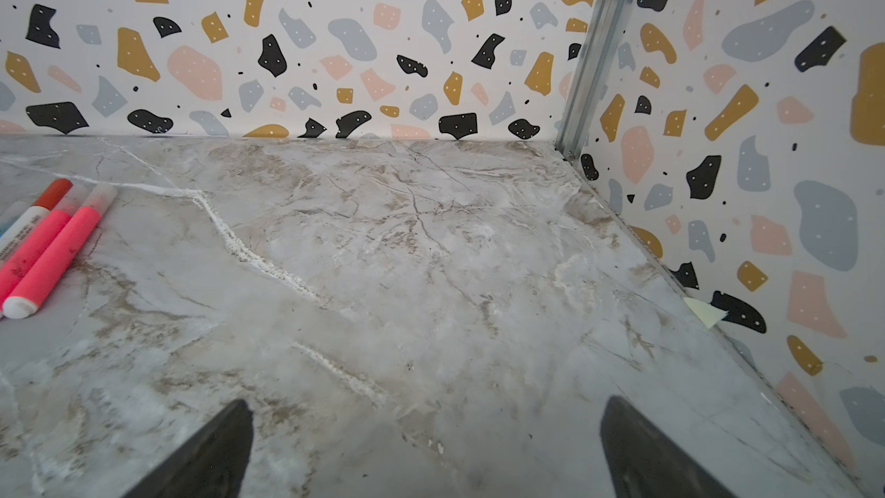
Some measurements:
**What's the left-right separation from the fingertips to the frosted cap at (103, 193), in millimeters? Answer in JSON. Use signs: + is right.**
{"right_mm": -279}

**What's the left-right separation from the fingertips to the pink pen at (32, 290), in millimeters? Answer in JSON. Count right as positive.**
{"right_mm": -252}

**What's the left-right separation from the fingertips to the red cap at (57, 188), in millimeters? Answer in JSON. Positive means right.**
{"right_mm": -312}

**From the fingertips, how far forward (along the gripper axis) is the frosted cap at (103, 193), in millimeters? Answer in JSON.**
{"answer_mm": 225}

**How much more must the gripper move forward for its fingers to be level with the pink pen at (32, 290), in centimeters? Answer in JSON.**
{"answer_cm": 12.5}

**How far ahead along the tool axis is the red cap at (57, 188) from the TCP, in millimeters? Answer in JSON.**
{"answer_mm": 221}

